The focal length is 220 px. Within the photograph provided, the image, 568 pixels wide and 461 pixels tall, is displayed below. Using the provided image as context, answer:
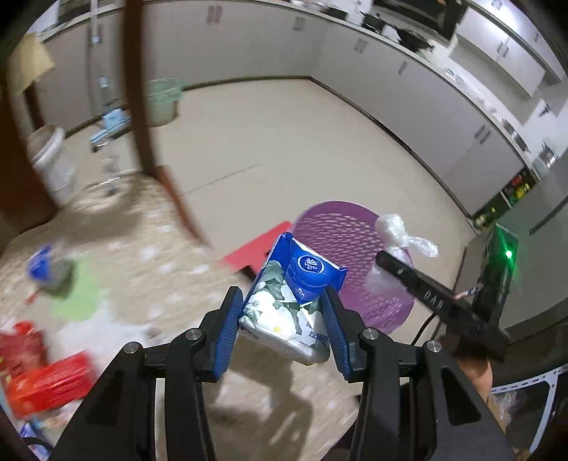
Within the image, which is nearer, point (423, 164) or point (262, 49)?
point (262, 49)

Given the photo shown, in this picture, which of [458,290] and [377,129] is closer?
[458,290]

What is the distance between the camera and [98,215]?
203 mm

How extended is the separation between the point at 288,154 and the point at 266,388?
1021 millimetres

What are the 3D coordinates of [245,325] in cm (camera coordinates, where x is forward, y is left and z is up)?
(9.8, 1.8, -4.2)

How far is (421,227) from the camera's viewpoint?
3.385 ft

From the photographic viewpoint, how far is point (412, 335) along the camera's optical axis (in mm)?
695

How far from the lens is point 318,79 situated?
1713mm

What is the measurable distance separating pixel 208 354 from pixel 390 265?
198 millimetres

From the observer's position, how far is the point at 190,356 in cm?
6.1

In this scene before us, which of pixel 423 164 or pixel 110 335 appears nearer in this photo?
pixel 110 335

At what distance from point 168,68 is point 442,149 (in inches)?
78.71

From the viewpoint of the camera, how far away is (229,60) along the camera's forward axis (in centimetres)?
115.2

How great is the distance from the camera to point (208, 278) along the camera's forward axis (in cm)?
19.9

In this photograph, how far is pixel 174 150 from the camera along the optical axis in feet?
2.82

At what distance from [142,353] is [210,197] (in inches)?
30.50

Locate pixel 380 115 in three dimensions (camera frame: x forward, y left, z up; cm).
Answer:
(151.0, -82.4, 102.9)

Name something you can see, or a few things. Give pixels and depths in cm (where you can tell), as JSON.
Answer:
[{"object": "patterned tabletop", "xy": [148, 255], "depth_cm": 19.6}, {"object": "purple plastic bin", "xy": [355, 262]}, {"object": "green-lined bucket", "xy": [162, 100], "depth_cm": 79.6}, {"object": "white bucket", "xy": [53, 160]}, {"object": "bag", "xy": [401, 238]}, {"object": "blue wrapper", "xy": [43, 265]}]
